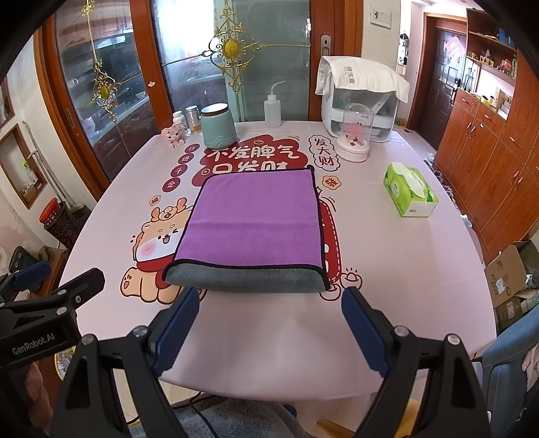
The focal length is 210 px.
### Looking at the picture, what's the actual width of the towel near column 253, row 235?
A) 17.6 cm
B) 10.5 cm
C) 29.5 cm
C)

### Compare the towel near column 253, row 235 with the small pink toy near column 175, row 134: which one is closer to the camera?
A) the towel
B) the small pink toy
A)

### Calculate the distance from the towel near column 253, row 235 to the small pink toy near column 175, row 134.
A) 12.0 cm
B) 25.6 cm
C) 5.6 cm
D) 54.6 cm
D)

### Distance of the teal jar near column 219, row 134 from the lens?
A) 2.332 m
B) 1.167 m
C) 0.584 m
C)

